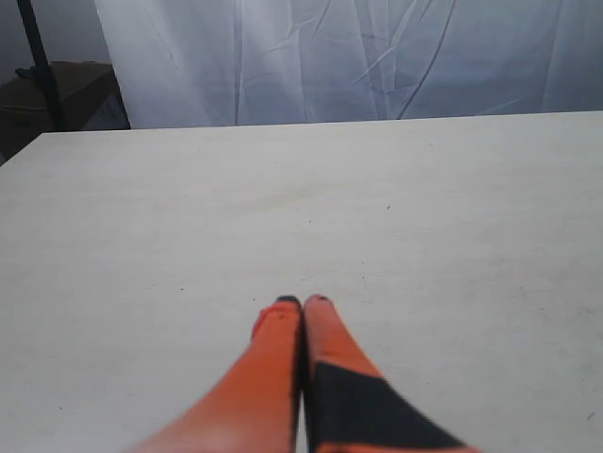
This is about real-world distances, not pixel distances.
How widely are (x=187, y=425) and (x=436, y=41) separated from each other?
79.8cm

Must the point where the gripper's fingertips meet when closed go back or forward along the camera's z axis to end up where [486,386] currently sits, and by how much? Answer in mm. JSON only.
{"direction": "forward", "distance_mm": 186}

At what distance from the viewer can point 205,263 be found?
1.396 ft

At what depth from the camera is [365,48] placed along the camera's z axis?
77.3 centimetres

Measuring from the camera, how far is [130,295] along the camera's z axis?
1.298 feet

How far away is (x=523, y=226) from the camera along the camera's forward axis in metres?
0.448

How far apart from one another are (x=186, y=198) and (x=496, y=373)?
357 mm

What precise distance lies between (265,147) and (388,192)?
7.74 inches

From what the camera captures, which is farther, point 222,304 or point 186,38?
point 186,38

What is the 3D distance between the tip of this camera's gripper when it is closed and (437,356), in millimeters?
239

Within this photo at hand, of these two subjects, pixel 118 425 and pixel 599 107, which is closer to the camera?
pixel 118 425

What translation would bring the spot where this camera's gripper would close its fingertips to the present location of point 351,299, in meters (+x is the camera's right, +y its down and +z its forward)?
(0.041, 0.044, 0.258)

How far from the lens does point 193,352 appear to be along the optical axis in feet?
1.118

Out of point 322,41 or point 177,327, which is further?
point 322,41

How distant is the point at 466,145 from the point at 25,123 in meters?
0.729

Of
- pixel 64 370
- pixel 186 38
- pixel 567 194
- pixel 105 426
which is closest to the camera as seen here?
pixel 105 426

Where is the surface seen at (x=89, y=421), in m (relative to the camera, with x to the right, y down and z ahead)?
(-0.134, 0.137, 0.299)

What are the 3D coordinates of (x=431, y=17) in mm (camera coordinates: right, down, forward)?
(210, -299, 744)

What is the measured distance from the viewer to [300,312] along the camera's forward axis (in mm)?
105

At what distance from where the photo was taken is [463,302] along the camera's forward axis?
0.369 metres

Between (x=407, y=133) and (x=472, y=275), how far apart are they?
0.971 ft

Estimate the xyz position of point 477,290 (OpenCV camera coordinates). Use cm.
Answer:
(14.4, 6.8, 37.9)

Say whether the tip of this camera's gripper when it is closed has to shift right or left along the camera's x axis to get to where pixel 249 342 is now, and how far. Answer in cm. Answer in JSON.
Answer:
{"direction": "left", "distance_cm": 4.0}

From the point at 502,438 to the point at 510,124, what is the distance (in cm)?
48.4

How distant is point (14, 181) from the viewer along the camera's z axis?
584mm

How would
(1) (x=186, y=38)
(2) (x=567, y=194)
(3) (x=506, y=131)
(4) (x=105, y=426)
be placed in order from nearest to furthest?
1. (4) (x=105, y=426)
2. (2) (x=567, y=194)
3. (3) (x=506, y=131)
4. (1) (x=186, y=38)

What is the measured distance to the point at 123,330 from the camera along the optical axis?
0.363 metres
